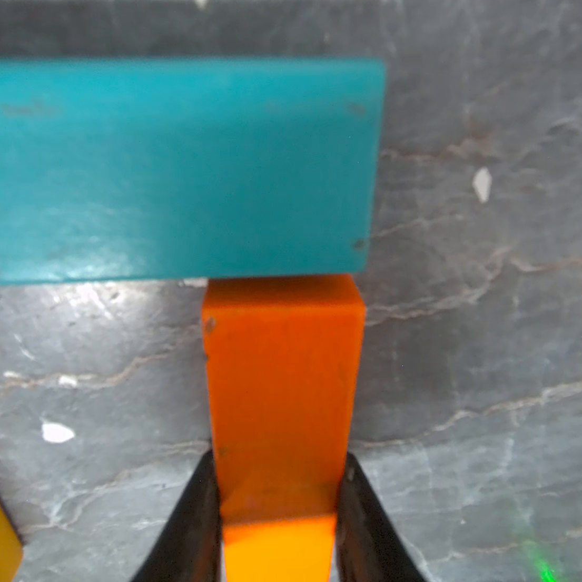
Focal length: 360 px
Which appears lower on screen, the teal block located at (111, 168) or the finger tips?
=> In the picture, the finger tips appear lower than the teal block located at (111, 168).
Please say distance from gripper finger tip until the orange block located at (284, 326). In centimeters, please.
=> It's 5.2 centimeters.
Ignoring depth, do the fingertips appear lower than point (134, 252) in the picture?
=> Yes.
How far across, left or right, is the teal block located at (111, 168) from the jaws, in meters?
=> 0.025 meters to the left.
